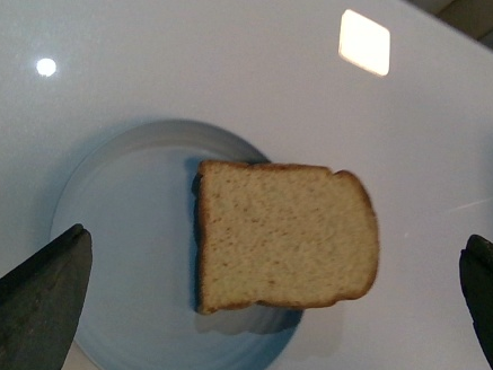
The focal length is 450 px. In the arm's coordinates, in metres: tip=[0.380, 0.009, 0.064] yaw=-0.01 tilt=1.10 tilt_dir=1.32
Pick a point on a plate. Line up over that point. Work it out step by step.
Plate: pixel (126, 257)
Spot straight below the gripper: (86, 344)
Error right in the image ≈ 0.020 m
Error up in the image ≈ 0.061 m
Image right, in the arm's axes = (cos(yaw), sin(yaw)) = (cos(-0.01), sin(-0.01)) = (1.000, -0.010)
Image up, in the arm's axes = (-sin(yaw), cos(yaw)) = (0.010, 1.000)
Move = error right · image right + error up · image up = 0.020 · (1.000, -0.010) + 0.061 · (0.010, 1.000) = (0.021, 0.061) m
Goal = tip + move = (0.380, 0.009) + (0.021, 0.061) = (0.401, 0.070) m
Length of the move = √(0.021² + 0.061²) = 0.065 m
Lined up before moving (within 0.02 m)? 0.065 ≥ 0.02, so no
